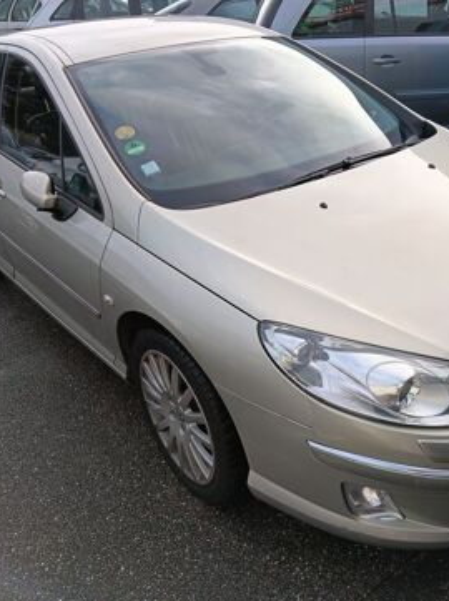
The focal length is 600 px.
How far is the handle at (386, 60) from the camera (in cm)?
565.9
